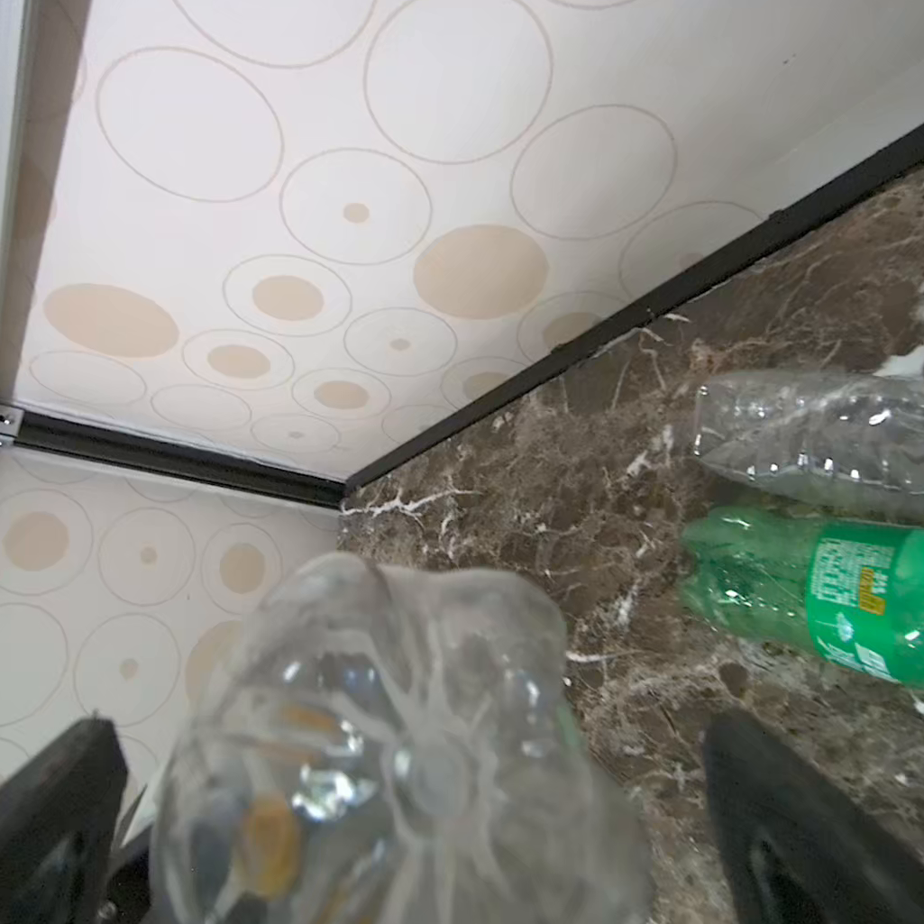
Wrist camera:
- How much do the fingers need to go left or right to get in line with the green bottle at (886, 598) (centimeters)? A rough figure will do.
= right by 19
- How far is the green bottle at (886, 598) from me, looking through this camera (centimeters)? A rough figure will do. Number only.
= 24
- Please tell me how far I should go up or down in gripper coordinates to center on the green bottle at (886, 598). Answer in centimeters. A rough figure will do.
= down by 9
